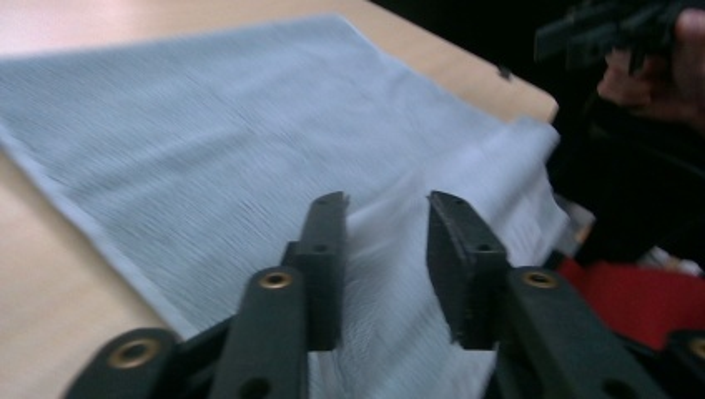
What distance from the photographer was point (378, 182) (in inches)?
10.51

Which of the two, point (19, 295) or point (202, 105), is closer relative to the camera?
point (19, 295)

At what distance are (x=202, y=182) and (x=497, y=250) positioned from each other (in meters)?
0.188

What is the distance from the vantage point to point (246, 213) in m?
0.210

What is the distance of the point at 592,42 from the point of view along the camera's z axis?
277 millimetres

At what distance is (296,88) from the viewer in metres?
0.323

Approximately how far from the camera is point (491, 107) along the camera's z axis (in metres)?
0.447

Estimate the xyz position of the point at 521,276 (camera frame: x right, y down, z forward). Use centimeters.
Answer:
(3.3, 1.5, 6.9)

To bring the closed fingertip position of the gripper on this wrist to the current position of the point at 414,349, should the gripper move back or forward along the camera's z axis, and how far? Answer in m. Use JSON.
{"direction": "forward", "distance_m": 0.058}

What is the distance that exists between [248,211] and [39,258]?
0.096m

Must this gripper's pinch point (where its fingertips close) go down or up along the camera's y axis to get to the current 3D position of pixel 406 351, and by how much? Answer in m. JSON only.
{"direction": "down", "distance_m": 0.065}

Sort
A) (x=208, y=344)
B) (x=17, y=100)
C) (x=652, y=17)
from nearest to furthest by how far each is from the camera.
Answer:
(x=208, y=344) → (x=17, y=100) → (x=652, y=17)

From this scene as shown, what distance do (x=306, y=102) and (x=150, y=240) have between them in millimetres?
182

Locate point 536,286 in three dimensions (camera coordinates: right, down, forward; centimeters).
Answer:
(3.4, 1.6, 6.6)

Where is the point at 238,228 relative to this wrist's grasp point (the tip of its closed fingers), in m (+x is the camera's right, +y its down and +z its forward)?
(-0.073, 0.010, 0.088)

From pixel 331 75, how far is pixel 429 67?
181 millimetres

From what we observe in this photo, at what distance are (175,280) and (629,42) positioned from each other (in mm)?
367

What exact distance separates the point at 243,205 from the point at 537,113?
430 millimetres

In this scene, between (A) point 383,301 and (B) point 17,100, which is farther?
(B) point 17,100

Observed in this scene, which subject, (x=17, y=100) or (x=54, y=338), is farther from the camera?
(x=17, y=100)

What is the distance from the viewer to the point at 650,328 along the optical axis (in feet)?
0.802

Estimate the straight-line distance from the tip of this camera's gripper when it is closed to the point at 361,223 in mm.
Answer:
111

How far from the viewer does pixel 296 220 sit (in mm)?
219

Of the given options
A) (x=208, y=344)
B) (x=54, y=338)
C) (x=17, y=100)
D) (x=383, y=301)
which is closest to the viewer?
(x=208, y=344)

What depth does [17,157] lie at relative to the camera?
0.623 feet

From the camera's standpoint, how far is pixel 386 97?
1.194 feet

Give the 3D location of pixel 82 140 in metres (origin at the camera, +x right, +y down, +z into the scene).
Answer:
(-0.158, -0.034, 0.211)
